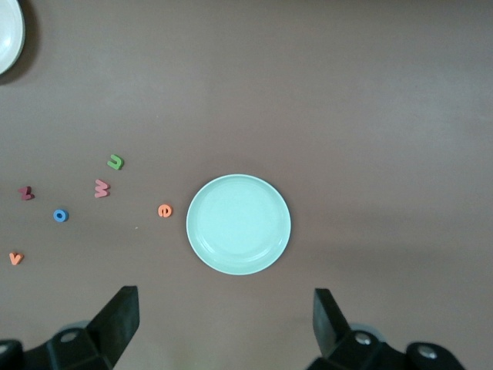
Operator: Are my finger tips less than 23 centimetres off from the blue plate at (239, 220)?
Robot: no
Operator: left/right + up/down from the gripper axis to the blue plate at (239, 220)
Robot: left 0.3 centimetres and down 5.5 centimetres
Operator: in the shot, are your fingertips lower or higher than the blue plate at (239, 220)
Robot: lower
